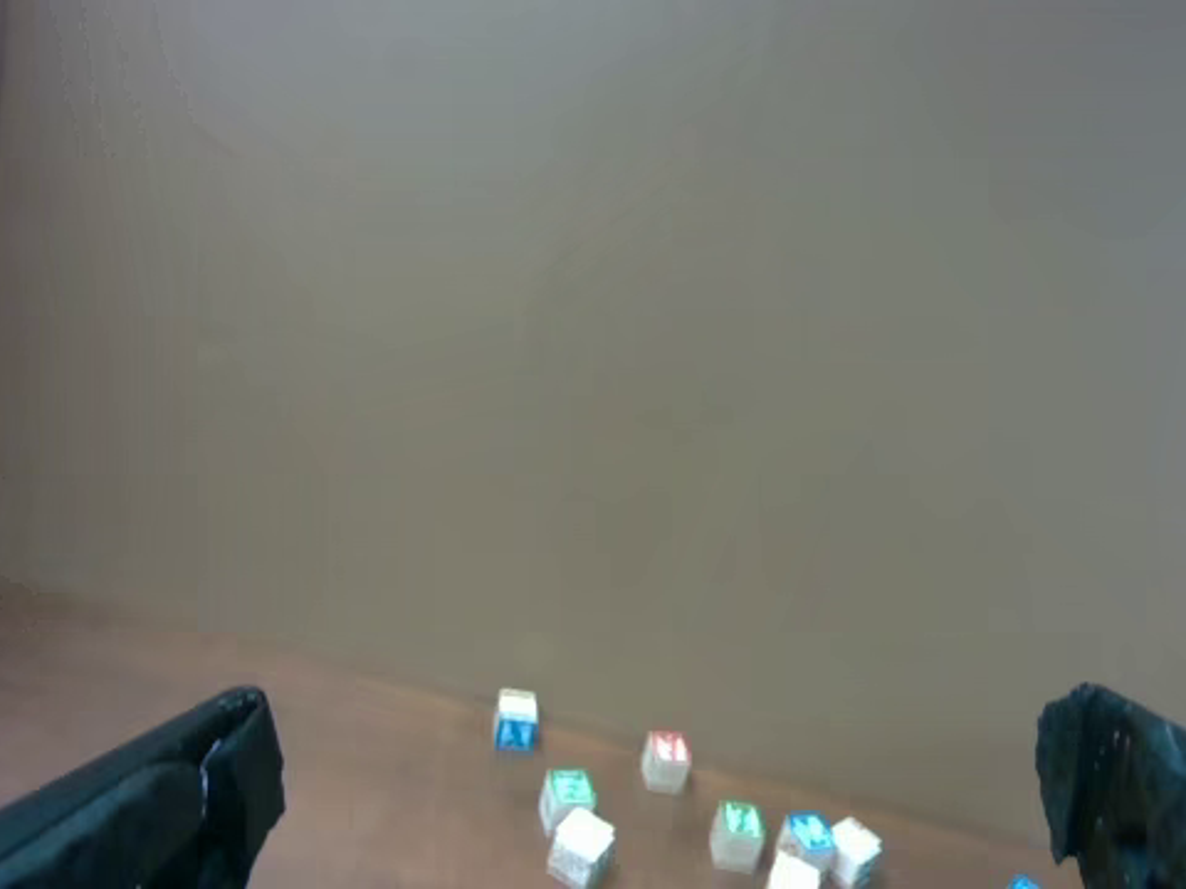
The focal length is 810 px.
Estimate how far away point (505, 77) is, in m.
0.558
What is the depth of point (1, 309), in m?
0.598
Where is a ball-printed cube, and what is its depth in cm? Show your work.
Location: (515, 724)
Opposite edges: (516, 690), (516, 751)
Size in pixels = 751 - 690 = 61 px
Physical size ≈ 4.8 cm
Distance from the camera = focal length * physical size / size in pixels = 810 * 4.8 / 61 = 63.7 cm
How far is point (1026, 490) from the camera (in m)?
0.620
